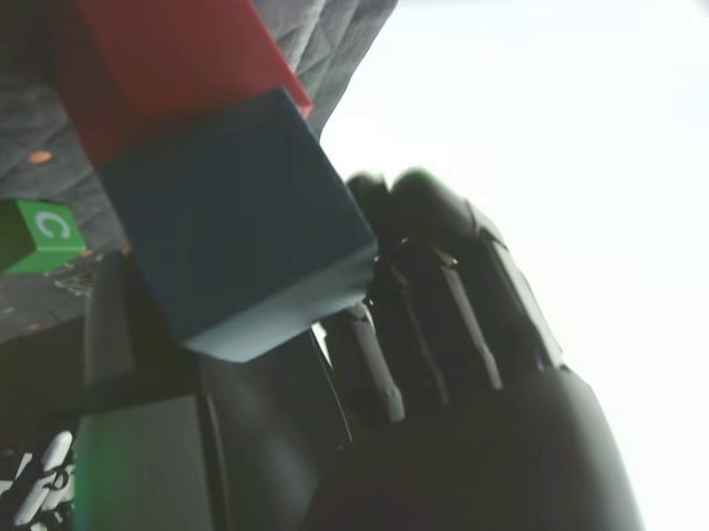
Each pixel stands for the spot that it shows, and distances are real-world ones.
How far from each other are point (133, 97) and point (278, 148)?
1.58 inches

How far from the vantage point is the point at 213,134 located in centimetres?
10.1

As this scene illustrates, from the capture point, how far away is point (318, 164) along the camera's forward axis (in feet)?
0.332

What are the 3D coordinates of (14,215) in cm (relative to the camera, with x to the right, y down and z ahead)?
(-19.1, -2.9, 17.3)

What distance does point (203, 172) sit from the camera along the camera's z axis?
0.324ft

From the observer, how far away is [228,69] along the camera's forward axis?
107mm

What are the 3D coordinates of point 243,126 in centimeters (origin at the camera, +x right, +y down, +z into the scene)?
(-4.0, -4.3, 10.3)

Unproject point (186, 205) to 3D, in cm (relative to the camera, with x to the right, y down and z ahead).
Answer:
(-5.4, -1.8, 9.7)

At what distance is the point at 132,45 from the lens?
0.094 metres

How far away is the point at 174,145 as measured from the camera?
100mm

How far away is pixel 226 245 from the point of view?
0.094m

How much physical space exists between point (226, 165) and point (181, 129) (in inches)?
0.71

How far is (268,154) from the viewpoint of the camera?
0.101 metres

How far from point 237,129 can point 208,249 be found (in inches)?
1.47

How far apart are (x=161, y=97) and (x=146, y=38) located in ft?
0.065

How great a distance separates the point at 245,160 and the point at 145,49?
0.139 feet

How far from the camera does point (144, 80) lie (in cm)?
9.3
